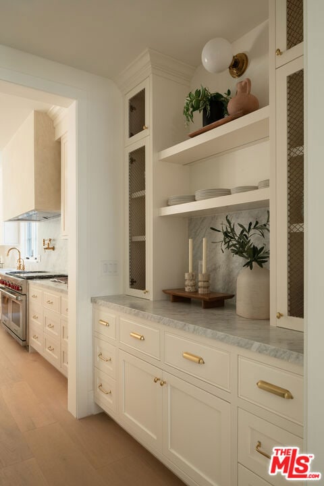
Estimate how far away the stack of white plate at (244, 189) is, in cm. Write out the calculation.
Edge pixels: (230, 190), (258, 187)
Physical size: about 15.4 cm
Apparent size = sqrt((258 - 230)^2 + (190 - 187)^2) = 28 px
Focal length: about 340 px
Distance from the camera = focal length * physical size / apparent size = 340 * 15.4 / 28 = 187.0 cm
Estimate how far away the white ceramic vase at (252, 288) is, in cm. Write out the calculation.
Edge pixels: (255, 264), (254, 319)
Physical size: about 28.7 cm
Apparent size = sqrt((255 - 254)^2 + (319 - 264)^2) = 55 px
Distance from the camera = focal length * physical size / apparent size = 340 * 28.7 / 55 = 177.4 cm
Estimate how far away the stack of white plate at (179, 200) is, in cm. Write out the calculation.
Edge pixels: (166, 202), (195, 197)
Physical size: about 19.9 cm
Apparent size = sqrt((195 - 166)^2 + (202 - 197)^2) = 29 px
Distance from the camera = focal length * physical size / apparent size = 340 * 19.9 / 29 = 233.3 cm
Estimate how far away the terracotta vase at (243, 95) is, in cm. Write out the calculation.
Edge pixels: (245, 78), (245, 114)
Physical size: about 20.2 cm
Apparent size = 114 - 78 = 36 px
Distance from the camera = focal length * physical size / apparent size = 340 * 20.2 / 36 = 190.8 cm
